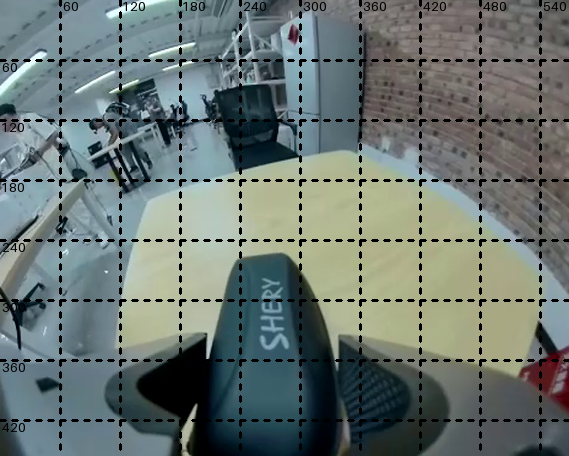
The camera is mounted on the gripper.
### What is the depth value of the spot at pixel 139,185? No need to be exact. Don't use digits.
eight feet

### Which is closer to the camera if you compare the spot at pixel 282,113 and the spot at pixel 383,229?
the spot at pixel 383,229

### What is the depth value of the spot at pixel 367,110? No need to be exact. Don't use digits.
five feet

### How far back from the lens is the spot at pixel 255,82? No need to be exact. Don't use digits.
seven feet

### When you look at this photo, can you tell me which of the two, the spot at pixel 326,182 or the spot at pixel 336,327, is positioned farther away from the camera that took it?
the spot at pixel 326,182

